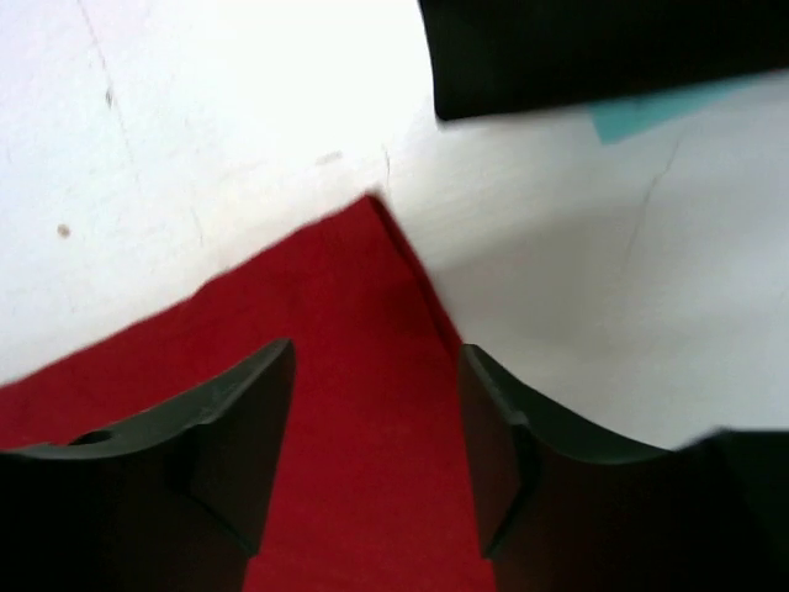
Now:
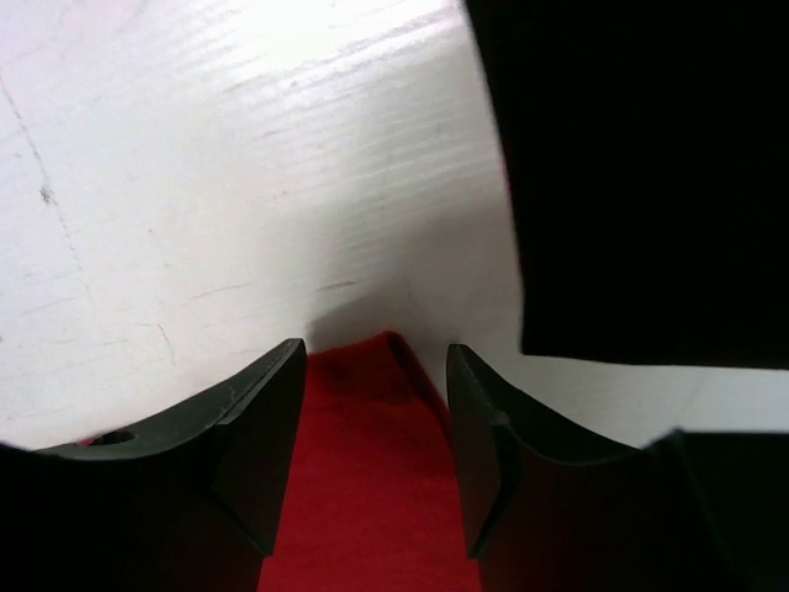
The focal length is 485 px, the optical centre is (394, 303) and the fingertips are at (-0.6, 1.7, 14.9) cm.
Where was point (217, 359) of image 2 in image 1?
[237, 236]
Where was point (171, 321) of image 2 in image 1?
[201, 203]
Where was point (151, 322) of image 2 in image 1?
[185, 206]
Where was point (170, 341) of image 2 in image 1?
[200, 223]
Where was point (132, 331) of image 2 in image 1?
[170, 216]
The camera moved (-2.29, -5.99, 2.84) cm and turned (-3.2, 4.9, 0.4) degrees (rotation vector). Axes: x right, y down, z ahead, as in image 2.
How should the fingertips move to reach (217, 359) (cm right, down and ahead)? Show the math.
Match in image 1: (237, 236)
Lens distortion: small
With the camera's turn undone = (237, 236) rotated by (3.2, -4.9, -0.4) degrees = (187, 207)
Disparity in y = 207 − 359 = -152 px
Pixels from centre = 207 − 303 = -96 px
Depth = (focal length × move down − pixels from centre × move ahead) / disparity = (485 × (-5.99) − (-96) × 2.84) / (-152) = (-2905.15 − (-272.64)) / (-152) = -2632.51 / (-152) = 17.3 cm
Right of the camera = (x − centre x) × depth / focal length = (217 − 394) × 17.3 / 485 = -6.3 cm
Down from the camera = (y − centre y) × depth / focal length = (359 − 303) × 17.3 / 485 = 2.0 cm
From the fingertips = (right, down, depth) − fingertips = (-6.3, 2.0, 17.3) − (-0.6, 1.7, 14.9) = (-5.7, 0.3, 2.4) cm
Between the fingers? no
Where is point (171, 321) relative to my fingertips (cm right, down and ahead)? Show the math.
Match in image 1: (201, 203)
Lens distortion: small
With the camera's turn undone = (201, 203) rotated by (3.2, -4.9, -0.4) degrees = (147, 171)
Disparity in y = 171 − 321 = -150 px
Pixels from centre = 171 − 303 = -132 px
Depth = (focal length × move down − pixels from centre × move ahead) / disparity = (485 × (-5.99) − (-132) × 2.84) / (-150) = (-2905.15 − (-374.88)) / (-150) = -2530.27 / (-150) = 16.9 cm
Right of the camera = (x − centre x) × depth / focal length = (171 − 394) × 16.9 / 485 = -7.8 cm
Down from the camera = (y − centre y) × depth / focal length = (321 − 303) × 16.9 / 485 = 0.6 cm
From the fingertips = (right, down, depth) − fingertips = (-7.8, 0.6, 16.9) − (-0.6, 1.7, 14.9) = (-7.2, -1.1, 2.0) cm
Between the fingers? no
